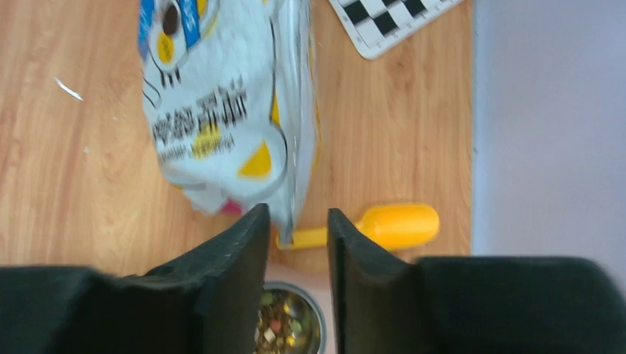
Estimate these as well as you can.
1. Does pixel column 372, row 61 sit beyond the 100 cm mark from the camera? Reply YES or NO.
NO
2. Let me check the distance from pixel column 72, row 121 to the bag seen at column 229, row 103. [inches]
about 10.9 in
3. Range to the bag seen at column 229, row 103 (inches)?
about 7.4 in
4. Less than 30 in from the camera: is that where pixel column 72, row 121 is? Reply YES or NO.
YES
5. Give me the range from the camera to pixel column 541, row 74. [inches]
about 18.7 in
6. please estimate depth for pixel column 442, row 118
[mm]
about 537 mm
